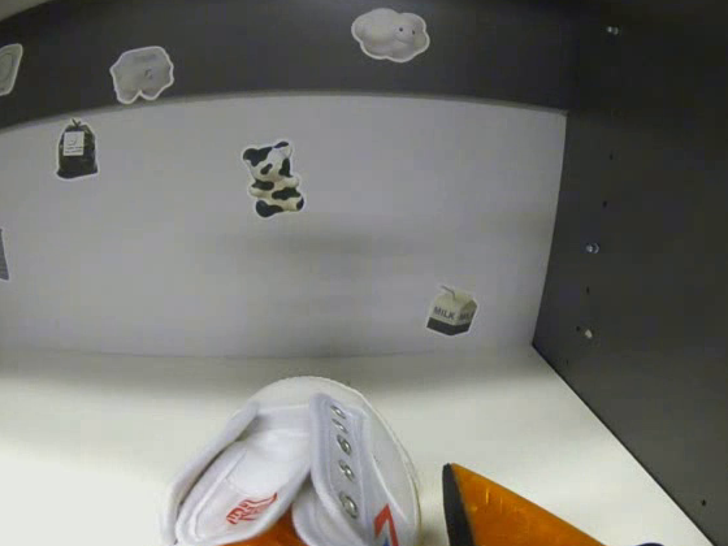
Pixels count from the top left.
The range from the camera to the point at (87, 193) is twenty-three centimetres.
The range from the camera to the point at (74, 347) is twenty-eight centimetres.
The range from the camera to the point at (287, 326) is twenty-nine centimetres.
